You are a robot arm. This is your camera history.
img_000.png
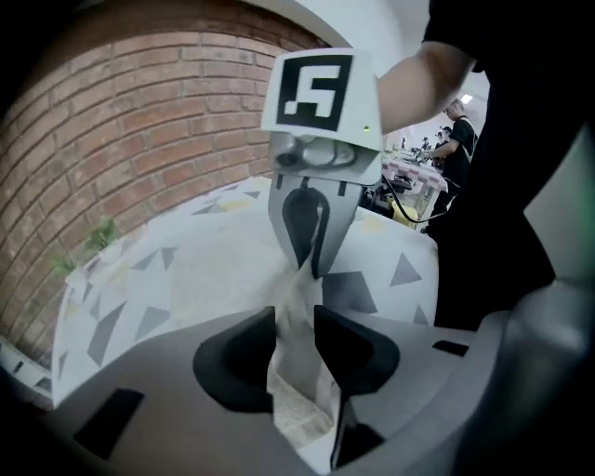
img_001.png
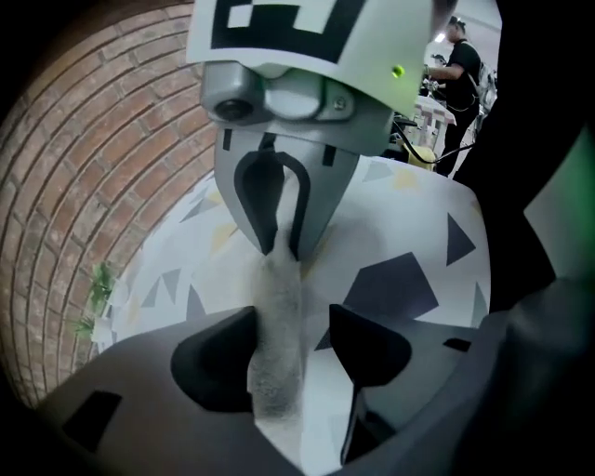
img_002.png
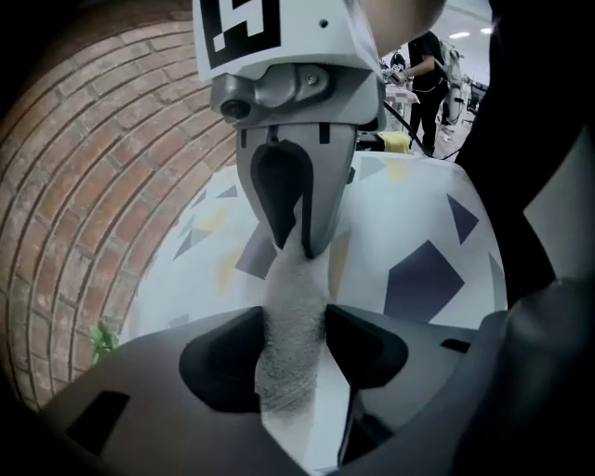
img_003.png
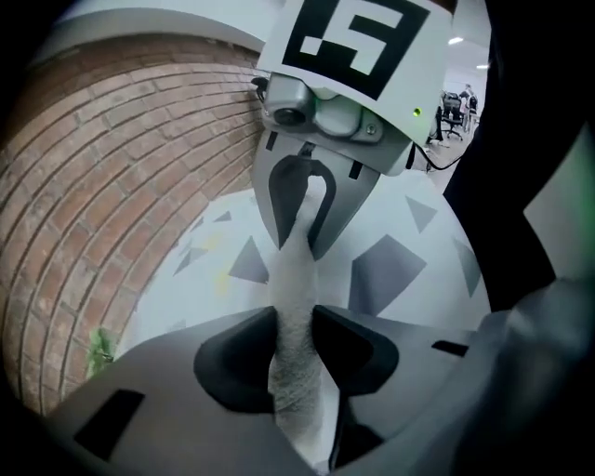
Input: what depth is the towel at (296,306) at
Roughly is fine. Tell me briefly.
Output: It's roughly 10 centimetres from the lens.
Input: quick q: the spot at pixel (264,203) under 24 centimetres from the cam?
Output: Yes
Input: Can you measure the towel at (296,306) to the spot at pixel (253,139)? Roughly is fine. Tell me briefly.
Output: 78 centimetres
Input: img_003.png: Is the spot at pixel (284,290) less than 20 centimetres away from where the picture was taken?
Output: Yes
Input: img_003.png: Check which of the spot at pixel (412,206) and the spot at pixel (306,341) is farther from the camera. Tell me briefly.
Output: That would be the spot at pixel (412,206).
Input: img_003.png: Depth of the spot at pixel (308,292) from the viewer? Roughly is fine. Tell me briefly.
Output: I'd estimate 10 centimetres.
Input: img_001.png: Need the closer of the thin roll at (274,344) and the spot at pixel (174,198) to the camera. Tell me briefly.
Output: It's the thin roll at (274,344).
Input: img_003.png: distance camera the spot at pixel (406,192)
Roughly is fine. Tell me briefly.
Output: It's 19 centimetres away.
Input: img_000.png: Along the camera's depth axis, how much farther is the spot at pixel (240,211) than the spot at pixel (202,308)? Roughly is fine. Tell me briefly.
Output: Approximately 17 centimetres.
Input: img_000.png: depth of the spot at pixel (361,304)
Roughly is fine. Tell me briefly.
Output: 14 centimetres from the camera.
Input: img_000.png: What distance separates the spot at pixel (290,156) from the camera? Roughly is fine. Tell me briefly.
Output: 10 centimetres from the camera.
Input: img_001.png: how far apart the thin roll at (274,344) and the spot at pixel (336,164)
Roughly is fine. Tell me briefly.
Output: Around 12 centimetres.
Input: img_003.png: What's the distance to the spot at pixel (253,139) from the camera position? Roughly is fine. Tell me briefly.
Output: Its depth is about 61 centimetres.
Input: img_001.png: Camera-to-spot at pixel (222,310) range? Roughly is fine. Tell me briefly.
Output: About 13 centimetres.
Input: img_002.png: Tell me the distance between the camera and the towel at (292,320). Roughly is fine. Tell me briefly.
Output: Maybe 9 centimetres.
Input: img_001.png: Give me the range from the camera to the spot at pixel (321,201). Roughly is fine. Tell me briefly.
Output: It's roughly 10 centimetres from the lens.
